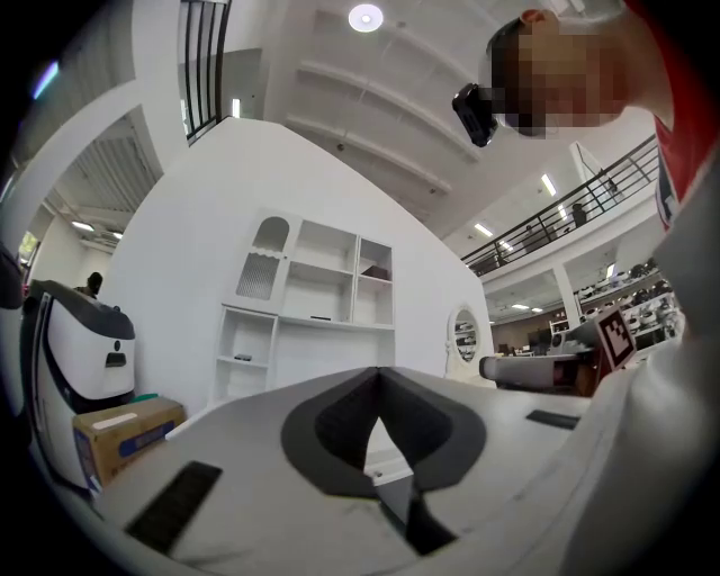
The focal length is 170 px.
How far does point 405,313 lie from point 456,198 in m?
5.179

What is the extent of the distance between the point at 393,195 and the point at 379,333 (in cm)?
510.1

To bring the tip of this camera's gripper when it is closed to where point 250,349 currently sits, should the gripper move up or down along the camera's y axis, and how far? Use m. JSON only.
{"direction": "down", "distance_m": 0.311}

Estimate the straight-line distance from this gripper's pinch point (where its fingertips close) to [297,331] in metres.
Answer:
1.006

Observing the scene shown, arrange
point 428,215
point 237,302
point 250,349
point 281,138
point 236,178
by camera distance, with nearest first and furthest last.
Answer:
point 237,302 < point 250,349 < point 236,178 < point 281,138 < point 428,215

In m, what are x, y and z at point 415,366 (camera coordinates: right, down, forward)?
(0.403, 0.631, 1.233)

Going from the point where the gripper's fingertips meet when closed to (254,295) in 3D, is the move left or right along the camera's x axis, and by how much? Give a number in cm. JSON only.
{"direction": "left", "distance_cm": 54.5}

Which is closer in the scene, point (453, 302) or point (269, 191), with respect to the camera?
point (269, 191)

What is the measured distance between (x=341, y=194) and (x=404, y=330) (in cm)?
139.4

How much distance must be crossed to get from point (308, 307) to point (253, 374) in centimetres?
51.9

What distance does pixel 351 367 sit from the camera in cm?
106.1

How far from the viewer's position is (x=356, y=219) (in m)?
1.499

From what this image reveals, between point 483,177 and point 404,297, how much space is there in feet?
16.327

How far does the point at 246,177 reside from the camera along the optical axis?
3.801 feet

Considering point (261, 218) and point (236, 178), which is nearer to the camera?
point (261, 218)

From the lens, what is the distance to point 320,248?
4.064ft

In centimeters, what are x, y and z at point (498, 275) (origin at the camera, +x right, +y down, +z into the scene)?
(308.0, -25.4, 329.7)

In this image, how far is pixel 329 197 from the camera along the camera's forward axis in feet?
4.789

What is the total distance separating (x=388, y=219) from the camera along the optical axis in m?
1.705

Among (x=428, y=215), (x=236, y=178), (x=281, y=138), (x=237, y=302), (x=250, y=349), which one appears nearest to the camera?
(x=237, y=302)

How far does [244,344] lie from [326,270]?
652mm

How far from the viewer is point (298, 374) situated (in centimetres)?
91.5

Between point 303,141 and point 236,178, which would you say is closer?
point 236,178

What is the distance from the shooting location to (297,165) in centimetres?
144.0

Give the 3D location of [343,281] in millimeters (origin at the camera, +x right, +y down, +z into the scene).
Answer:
(-137, -29, 1115)

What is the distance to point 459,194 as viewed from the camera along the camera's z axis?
4552 millimetres

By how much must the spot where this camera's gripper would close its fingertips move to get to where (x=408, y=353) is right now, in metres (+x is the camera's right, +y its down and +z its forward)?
(0.338, 0.475, 1.139)
